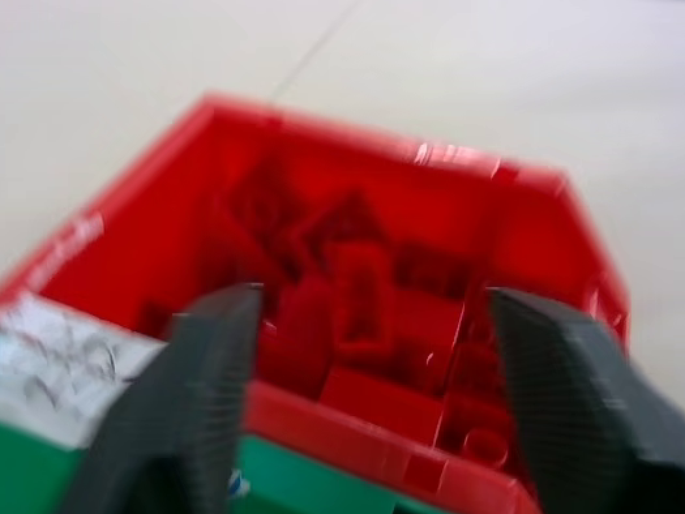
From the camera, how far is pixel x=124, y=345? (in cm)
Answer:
about 13.0 cm
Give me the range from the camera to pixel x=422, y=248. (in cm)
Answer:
about 20.8 cm
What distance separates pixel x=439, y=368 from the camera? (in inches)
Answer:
about 6.8 in
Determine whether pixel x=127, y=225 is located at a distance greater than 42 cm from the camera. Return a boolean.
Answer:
false
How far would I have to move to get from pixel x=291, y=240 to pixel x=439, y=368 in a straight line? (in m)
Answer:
about 0.076 m
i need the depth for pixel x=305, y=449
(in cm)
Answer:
about 12.0 cm
